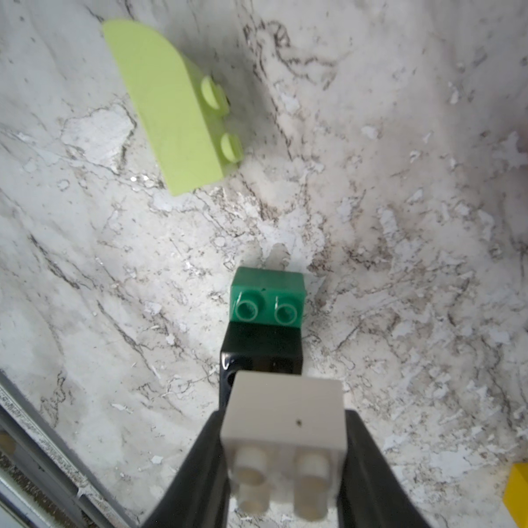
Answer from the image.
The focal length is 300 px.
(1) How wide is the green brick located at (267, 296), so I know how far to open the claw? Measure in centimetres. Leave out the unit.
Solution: 3.1
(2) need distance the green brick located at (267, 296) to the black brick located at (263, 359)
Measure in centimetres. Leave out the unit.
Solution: 2.3
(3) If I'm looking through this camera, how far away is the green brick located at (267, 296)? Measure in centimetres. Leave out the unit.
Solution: 12.2
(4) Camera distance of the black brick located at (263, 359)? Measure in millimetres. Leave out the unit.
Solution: 113
